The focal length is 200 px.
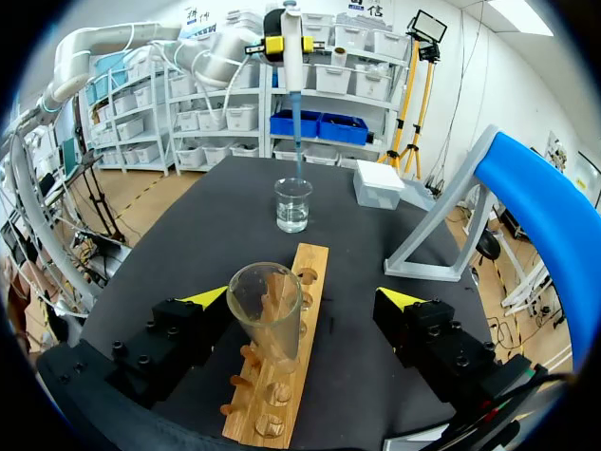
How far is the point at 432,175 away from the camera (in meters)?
2.084

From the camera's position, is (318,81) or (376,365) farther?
(318,81)

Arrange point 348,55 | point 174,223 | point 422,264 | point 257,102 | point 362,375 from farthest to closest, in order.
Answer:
point 257,102 → point 348,55 → point 174,223 → point 422,264 → point 362,375

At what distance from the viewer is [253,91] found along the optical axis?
1.438 metres

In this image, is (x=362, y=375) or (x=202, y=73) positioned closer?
(x=362, y=375)

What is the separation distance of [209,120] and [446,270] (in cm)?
212.4

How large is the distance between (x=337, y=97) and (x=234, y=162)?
1.226 m

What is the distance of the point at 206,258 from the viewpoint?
311mm

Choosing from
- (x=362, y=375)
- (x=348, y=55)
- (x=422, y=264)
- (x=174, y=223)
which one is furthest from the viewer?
(x=348, y=55)

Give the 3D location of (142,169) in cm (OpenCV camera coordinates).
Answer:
(-245.0, -84.1, 230.4)

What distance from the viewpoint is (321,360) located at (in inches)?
7.96

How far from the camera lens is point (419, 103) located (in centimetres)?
157.3

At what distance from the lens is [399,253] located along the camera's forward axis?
0.287 m

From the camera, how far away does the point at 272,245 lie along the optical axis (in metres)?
0.346

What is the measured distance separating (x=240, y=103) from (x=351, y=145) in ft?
4.302

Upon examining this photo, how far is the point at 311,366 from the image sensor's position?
19.6 cm

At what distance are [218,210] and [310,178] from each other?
26.2cm

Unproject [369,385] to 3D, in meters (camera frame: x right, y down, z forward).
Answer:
(0.081, 0.192, 0.173)

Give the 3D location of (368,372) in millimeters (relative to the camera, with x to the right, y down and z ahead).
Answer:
(82, 181, 186)

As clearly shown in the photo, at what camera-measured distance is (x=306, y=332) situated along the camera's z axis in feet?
0.509

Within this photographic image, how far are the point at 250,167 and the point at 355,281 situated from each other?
0.456 m

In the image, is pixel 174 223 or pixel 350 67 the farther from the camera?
pixel 350 67

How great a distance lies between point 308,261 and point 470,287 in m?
0.336
